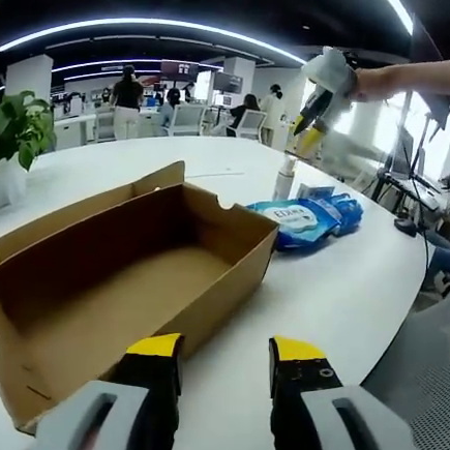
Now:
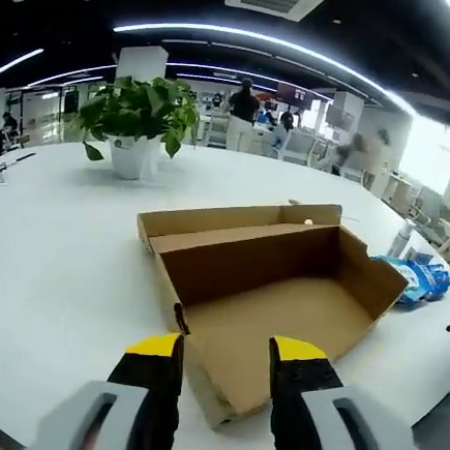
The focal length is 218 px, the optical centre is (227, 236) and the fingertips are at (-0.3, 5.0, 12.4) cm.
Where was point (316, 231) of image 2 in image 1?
[152, 195]
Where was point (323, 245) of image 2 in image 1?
[169, 210]
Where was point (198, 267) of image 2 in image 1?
[29, 277]
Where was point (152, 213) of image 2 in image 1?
[3, 237]
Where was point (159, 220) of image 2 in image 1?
[11, 241]
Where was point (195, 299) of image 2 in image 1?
[43, 310]
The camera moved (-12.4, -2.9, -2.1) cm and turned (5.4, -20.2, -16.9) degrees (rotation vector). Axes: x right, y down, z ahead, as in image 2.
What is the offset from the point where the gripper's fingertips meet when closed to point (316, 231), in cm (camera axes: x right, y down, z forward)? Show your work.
Match in image 1: (152, 195)
Lens distortion: too large to triangulate
Depth by eye ≈ 30.4 cm
Right of the camera ≈ 13.1 cm
Down from the camera ≈ -0.8 cm
Offset = (right, down, depth) - fingertips = (13.1, -0.8, 30.4) - (-0.3, 5.0, 12.4) = (13.4, -5.8, 18.0) cm
Between the fingers? no
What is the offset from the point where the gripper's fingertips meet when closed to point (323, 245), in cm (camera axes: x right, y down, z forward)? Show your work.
Match in image 1: (169, 210)
Lens distortion: too large to triangulate
Depth by eye ≈ 33.4 cm
Right of the camera ≈ 15.8 cm
Down from the camera ≈ 1.5 cm
Offset = (right, down, depth) - fingertips = (15.8, 1.5, 33.4) - (-0.3, 5.0, 12.4) = (16.1, -3.5, 21.0) cm
Between the fingers? no
